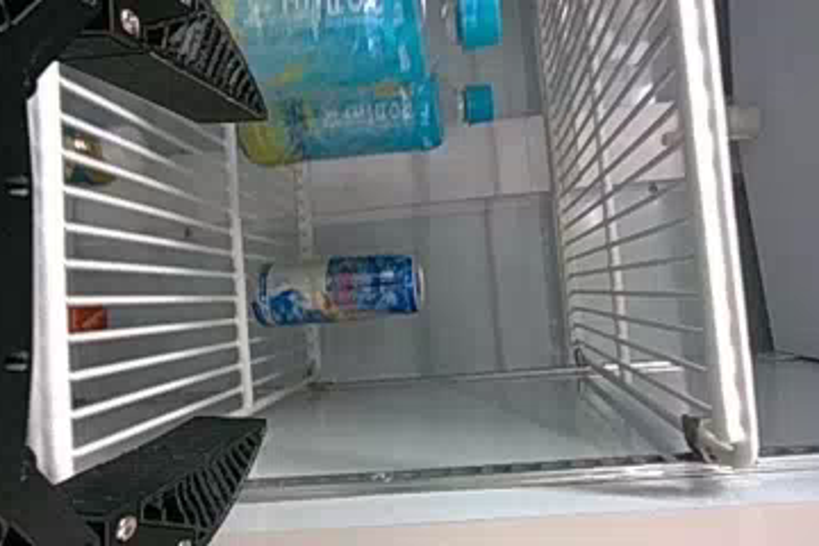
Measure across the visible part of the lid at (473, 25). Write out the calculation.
True span ≈ 2.4 cm
Edges: (458, 25), (501, 25)
Span in pixels = 501 - 458 = 43 px
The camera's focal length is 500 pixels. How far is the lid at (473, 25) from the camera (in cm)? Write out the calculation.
Depth = focal length × true span / span in pixels = 500 × 2.4 / 43 = 27.9 cm
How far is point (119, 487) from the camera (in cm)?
11.4
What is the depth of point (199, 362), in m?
0.534
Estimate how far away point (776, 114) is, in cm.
45.1
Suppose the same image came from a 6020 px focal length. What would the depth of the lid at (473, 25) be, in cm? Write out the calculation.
Depth = focal length × true span / span in pixels = 6020 × 2.4 / 43 = 336.0 cm
